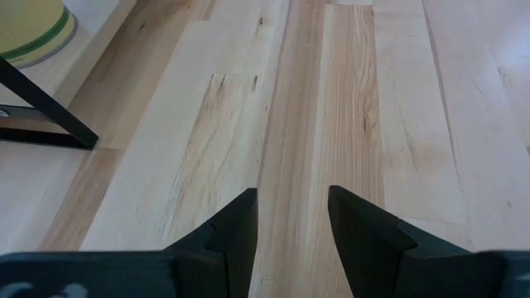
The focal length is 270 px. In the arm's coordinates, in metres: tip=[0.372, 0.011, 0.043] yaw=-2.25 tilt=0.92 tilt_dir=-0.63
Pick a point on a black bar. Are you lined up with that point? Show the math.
Black bar: at (19, 84)
Going straight down, the gripper lands at: (292, 234)
Gap right in the picture ≈ -0.140 m
Gap up in the picture ≈ 0.063 m
Picture right, in the arm's axes = (cos(yaw), sin(yaw)) = (cos(-2.25), sin(-2.25)) = (-0.628, -0.778)
Picture up, in the arm's axes = (-sin(yaw), cos(yaw)) = (0.778, -0.628)
Move = gap right * picture right + gap up * picture up = -0.140 * (-0.628, -0.778) + 0.063 * (0.778, -0.628) = (0.137, 0.069) m
Goal = tip + move = (0.372, 0.011) + (0.137, 0.069) = (0.509, 0.080) m
Length of the move = sqrt(0.137^2 + 0.069^2) = 0.153 m
Lined up (within 0.02 m)? 0.153 >= 0.02, so no
